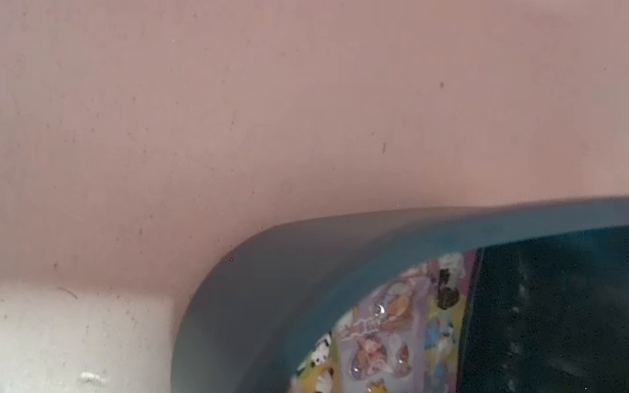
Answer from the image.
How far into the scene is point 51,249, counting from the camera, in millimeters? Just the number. 102
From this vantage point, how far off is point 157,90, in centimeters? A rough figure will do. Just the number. 11
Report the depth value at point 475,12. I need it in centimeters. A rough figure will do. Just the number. 17
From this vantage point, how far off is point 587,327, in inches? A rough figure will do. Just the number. 7
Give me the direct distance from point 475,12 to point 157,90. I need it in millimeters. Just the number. 111
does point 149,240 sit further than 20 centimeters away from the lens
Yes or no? No.
